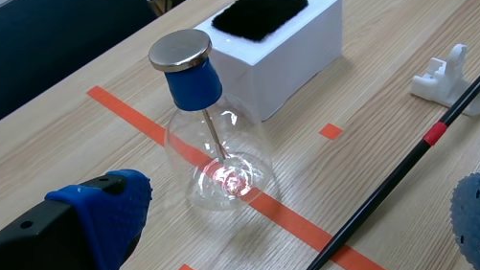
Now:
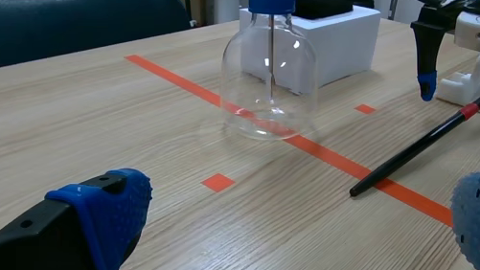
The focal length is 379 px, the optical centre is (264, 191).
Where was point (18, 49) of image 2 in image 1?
out of view
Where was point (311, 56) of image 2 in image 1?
[252, 125]
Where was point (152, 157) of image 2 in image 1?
hidden
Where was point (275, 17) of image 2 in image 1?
[202, 106]
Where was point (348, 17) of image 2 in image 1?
[301, 22]
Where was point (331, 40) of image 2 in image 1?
[285, 57]
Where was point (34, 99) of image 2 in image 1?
[12, 181]
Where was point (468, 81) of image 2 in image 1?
[443, 78]
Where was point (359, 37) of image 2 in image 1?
[320, 35]
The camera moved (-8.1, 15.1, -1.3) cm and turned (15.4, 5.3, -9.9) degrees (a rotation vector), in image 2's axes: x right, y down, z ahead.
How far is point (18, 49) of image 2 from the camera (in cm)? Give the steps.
Same point in image 1: out of view, so can't triangulate
Estimated depth ~ 55.6 cm
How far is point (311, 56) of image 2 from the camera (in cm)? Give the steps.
Same point in image 1: (252, 125)
Lens distortion: small
Without the rotation = (252, 125) rotated by (-15.4, -5.3, 9.9) degrees = (220, 223)
Parallax in y = 223 - 56 = 167 px
Pixels from centre = 223 - 191 = 32 px
Depth = (focal length * move down - pixels from centre * move ahead) / parallax = (379 * 15.1 - 32 * (-1.3)) / 167 = (5722.9 - (-41.6)) / 167 = 5764.5 / 167 = 34.5 cm
